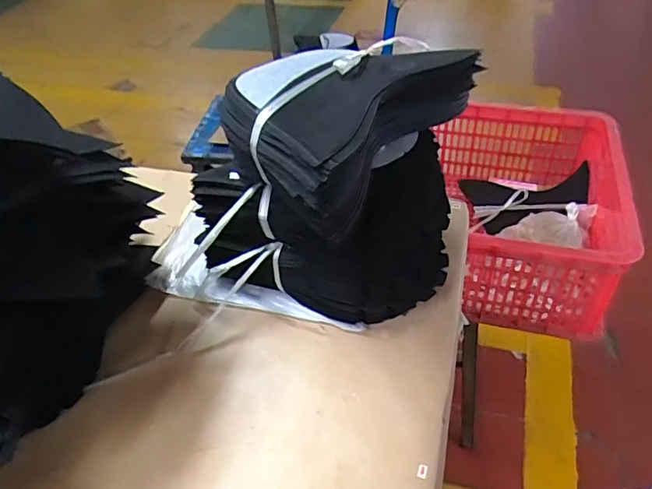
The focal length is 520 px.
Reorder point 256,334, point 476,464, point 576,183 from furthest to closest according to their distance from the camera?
point 476,464, point 576,183, point 256,334

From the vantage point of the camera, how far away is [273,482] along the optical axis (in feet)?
1.460

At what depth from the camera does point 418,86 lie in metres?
0.470

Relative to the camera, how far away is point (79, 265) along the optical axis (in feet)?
1.359

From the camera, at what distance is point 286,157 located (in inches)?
16.19

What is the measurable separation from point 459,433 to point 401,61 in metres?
1.004

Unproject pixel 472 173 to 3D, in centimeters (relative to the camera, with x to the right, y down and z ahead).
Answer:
(32.9, -16.0, 115.9)

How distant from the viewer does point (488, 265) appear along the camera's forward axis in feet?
2.572

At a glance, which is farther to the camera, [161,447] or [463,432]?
[463,432]

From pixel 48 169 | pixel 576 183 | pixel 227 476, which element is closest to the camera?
pixel 48 169

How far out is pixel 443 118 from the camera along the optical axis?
533 millimetres

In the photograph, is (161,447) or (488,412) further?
(488,412)

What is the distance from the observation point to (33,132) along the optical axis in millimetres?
358

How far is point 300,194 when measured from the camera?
1.315 feet

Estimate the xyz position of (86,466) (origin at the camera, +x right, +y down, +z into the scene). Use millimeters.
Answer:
(-218, 202, 469)

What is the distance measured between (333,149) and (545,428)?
1165 mm

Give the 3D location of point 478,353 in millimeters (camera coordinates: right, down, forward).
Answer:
(407, 290, 1375)

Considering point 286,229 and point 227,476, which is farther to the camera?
point 286,229

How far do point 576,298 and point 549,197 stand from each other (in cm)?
32.3

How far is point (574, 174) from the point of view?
105.5 centimetres

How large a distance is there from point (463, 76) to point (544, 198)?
0.608 metres

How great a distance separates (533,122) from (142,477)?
3.048 ft

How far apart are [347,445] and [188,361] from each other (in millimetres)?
188
